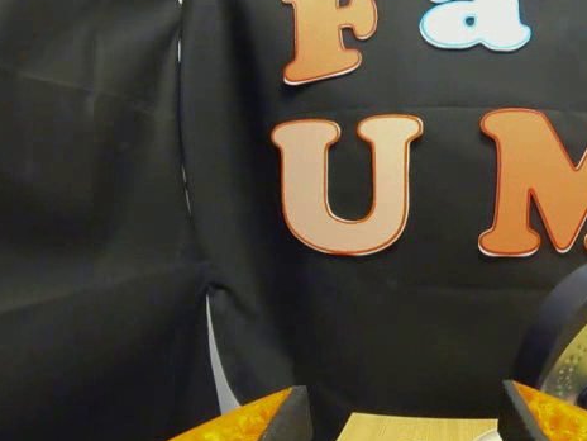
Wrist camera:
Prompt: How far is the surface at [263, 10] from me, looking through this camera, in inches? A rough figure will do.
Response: The camera is 34 in from the surface at [263, 10].

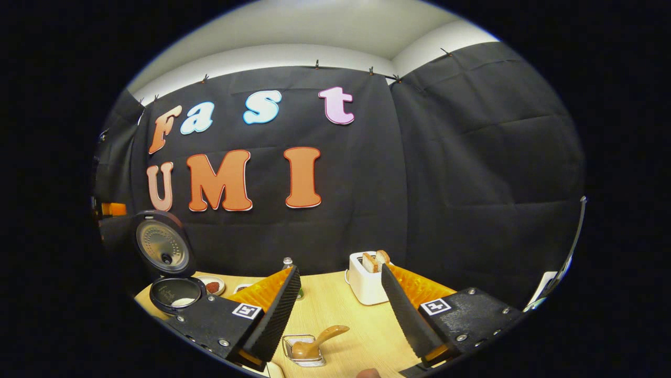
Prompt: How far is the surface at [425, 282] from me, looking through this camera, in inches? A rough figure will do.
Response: The camera is 4 in from the surface at [425, 282].

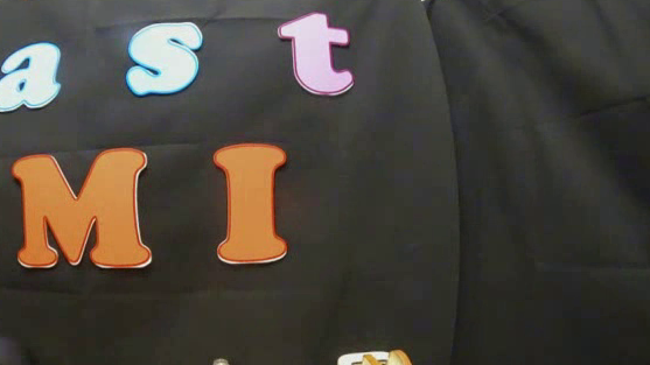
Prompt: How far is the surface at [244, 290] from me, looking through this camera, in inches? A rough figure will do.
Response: The camera is 33 in from the surface at [244, 290].

